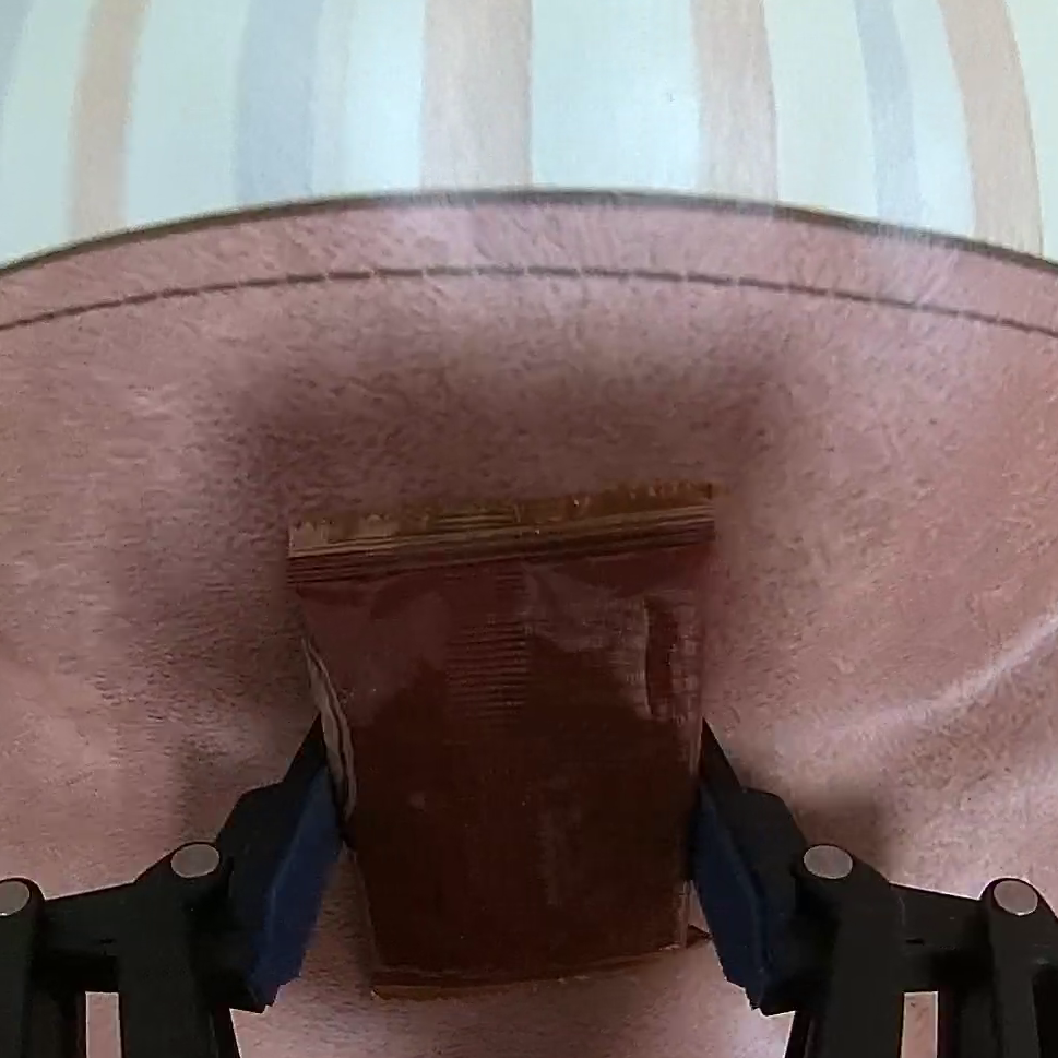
Question: How far is the brown packet at (503, 664) from where the picture was taken (cm)?
Answer: I'd say 9.5cm.

Question: Does the brown packet at (503, 664) surpass 14cm in width?
Answer: no

